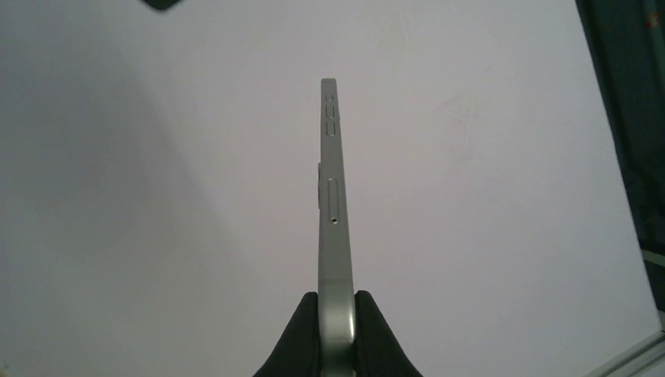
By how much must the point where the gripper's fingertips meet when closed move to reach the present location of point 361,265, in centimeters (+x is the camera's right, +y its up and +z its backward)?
(3.9, -7.6, -41.1)

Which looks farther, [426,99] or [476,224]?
[476,224]

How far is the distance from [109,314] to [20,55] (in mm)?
341

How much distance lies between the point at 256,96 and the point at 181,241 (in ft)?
0.73

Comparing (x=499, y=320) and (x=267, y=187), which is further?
(x=499, y=320)

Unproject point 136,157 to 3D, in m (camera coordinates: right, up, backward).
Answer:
(-0.256, 0.044, -0.433)

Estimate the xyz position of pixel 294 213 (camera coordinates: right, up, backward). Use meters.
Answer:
(-0.056, -0.031, -0.480)

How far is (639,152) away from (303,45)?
2.45 metres

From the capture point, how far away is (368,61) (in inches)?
18.06

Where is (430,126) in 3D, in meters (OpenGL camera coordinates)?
(0.140, 0.095, -0.490)

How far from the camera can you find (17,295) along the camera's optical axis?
17.13 inches

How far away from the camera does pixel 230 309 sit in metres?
0.49

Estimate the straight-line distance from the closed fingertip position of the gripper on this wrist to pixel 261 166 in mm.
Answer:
386

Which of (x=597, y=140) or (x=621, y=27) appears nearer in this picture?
(x=597, y=140)

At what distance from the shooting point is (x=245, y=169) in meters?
0.46

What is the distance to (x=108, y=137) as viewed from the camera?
1.391 feet

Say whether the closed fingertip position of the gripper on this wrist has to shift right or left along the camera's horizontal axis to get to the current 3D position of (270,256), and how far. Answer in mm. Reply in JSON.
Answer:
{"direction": "left", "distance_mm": 94}

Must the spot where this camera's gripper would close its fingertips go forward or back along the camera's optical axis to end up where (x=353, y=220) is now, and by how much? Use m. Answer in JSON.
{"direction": "forward", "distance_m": 0.397}

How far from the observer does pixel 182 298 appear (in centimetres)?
47.4

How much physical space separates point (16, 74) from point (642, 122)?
2685 mm

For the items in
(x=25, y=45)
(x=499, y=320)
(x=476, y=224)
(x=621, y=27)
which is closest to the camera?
(x=25, y=45)

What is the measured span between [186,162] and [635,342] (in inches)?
33.76

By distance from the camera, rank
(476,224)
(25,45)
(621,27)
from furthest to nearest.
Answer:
(621,27)
(476,224)
(25,45)

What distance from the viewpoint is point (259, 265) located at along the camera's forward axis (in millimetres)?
485

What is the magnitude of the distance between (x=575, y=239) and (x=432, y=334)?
11.56 inches

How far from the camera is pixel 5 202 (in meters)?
0.42

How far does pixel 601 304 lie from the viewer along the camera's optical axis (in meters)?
0.60
